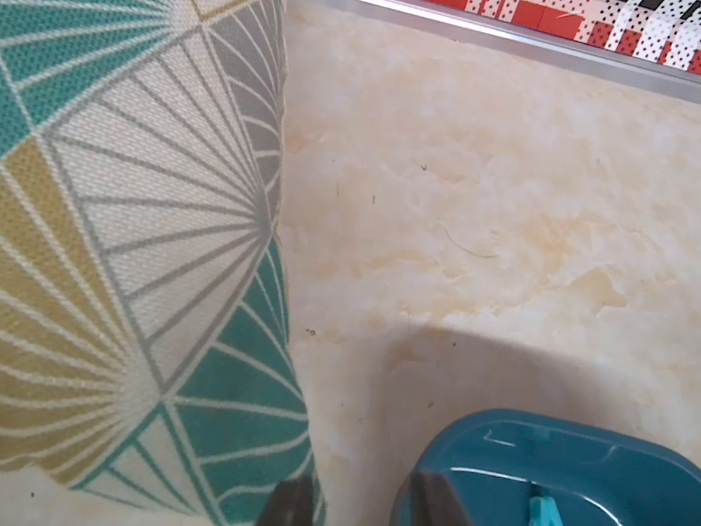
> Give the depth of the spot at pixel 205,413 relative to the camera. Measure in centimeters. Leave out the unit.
14.9
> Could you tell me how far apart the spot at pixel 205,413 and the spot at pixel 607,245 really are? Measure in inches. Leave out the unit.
12.7
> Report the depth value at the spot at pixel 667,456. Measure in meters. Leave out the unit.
0.242
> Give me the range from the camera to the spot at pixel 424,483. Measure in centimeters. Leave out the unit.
9.5
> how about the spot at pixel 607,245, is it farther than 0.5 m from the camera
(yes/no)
No.
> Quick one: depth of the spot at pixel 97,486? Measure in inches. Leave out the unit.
6.1
